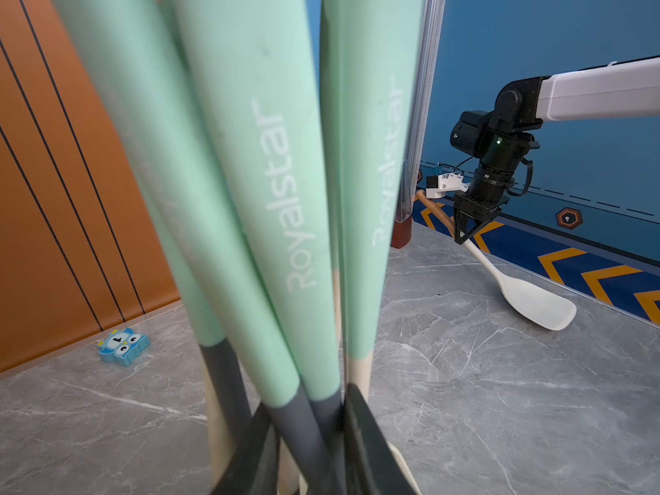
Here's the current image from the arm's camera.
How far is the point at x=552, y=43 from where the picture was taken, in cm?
57.6

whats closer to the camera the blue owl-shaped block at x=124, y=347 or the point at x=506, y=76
blue owl-shaped block at x=124, y=347

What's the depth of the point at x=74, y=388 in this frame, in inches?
15.0

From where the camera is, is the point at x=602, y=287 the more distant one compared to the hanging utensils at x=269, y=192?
yes

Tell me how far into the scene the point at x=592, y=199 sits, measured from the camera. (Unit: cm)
58.7

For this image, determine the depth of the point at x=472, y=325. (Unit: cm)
50.4

